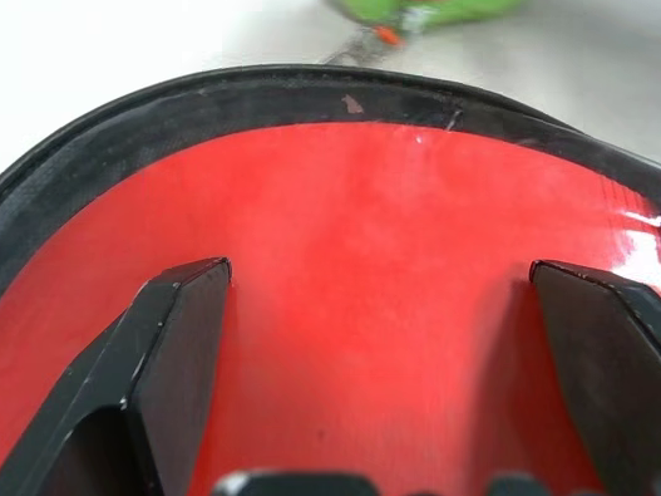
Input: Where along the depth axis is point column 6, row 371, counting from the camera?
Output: Roughly 0.100 m from the viewpoint.
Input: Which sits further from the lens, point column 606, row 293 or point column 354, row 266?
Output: That's point column 354, row 266.
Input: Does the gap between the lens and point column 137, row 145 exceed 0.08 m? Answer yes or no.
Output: Yes.
